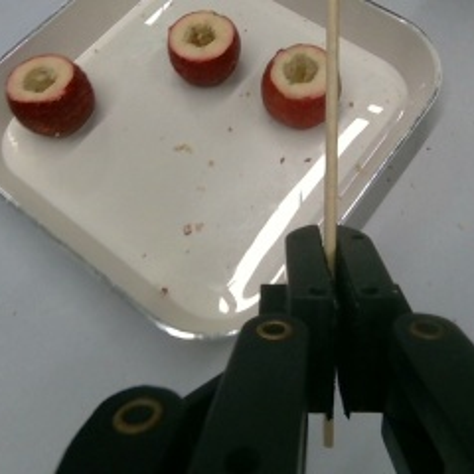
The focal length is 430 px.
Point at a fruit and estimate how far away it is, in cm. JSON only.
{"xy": [301, 85], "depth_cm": 15.7}
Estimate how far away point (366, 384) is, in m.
0.08
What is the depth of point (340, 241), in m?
0.09
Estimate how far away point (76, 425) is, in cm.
14.1
